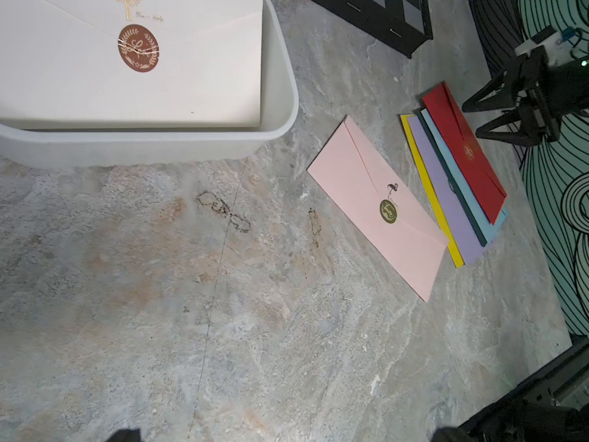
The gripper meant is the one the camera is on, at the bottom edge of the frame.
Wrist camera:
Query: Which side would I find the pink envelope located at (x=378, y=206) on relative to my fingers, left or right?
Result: Right
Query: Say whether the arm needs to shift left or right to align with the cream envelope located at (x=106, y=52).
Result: Left
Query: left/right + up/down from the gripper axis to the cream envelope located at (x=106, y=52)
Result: Left 13.1 cm and up 10.0 cm
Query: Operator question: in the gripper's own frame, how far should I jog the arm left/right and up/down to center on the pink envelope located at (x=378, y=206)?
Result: Right 11.6 cm and down 5.3 cm
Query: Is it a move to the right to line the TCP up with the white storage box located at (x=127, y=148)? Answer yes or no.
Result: No
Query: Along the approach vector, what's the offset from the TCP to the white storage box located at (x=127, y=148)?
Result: 17.9 cm
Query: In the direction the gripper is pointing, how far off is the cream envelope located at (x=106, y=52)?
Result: 21.4 cm
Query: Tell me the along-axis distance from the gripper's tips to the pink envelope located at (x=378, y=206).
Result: 33.7 cm
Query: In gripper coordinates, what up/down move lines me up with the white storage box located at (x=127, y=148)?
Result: Up 4.4 cm
